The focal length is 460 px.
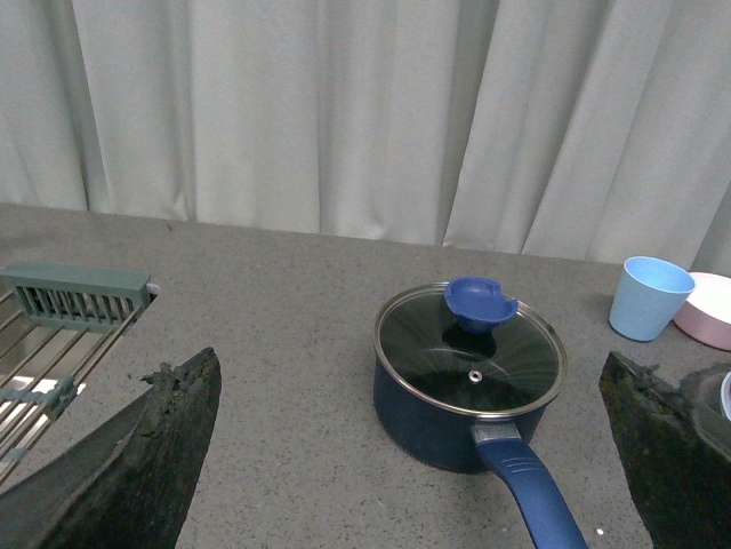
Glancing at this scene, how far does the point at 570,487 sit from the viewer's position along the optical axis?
1.263 feet

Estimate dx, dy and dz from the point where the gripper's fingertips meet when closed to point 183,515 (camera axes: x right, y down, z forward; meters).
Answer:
(-0.045, 0.026, -0.017)

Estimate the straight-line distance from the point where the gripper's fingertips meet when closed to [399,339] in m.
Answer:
0.31

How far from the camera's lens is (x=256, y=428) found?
0.41m

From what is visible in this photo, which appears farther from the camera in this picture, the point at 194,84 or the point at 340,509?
the point at 194,84

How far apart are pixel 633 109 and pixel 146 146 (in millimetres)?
678

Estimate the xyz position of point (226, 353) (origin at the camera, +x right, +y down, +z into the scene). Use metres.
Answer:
(-0.151, 0.079, 0.497)

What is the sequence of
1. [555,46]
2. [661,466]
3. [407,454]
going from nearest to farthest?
[661,466] → [407,454] → [555,46]

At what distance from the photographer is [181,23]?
597 mm

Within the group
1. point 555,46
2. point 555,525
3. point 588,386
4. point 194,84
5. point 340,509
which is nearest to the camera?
point 555,525

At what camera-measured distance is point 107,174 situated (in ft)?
2.33

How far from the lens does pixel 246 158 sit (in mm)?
677

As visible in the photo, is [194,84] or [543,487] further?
[194,84]

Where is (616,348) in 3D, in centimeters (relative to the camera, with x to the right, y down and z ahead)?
(30.5, 8.0, 55.0)

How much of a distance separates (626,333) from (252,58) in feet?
1.94

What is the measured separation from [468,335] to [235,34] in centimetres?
48.2

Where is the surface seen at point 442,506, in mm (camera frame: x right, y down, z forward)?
(62, 180, 365)

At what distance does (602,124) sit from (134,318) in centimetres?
66.2

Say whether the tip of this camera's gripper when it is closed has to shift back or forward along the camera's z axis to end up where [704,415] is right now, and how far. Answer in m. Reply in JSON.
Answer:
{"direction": "back", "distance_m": 0.025}

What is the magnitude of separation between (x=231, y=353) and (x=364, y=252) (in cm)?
27.7

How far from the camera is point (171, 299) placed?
0.57 metres

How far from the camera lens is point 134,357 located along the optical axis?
0.49m

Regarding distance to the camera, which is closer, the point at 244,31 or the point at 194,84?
the point at 244,31

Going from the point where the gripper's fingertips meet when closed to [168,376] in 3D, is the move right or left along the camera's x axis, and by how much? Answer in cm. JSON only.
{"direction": "left", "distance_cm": 4.9}

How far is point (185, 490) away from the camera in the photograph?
0.277 feet

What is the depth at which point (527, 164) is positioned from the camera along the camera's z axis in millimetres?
648
